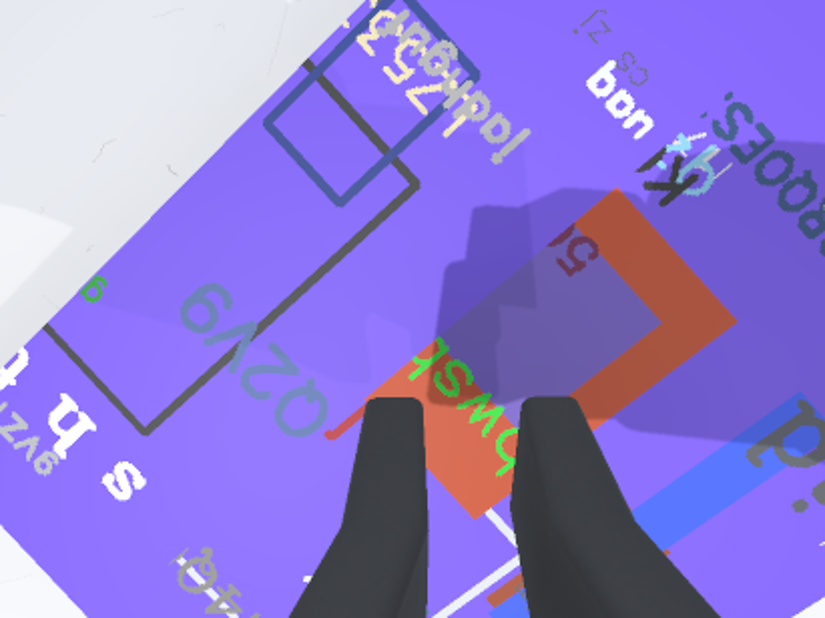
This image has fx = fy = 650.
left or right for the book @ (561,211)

right

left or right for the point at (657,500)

right

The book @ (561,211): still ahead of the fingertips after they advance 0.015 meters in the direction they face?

yes

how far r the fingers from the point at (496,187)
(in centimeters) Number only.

4.5

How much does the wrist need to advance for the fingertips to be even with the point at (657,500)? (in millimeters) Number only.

12

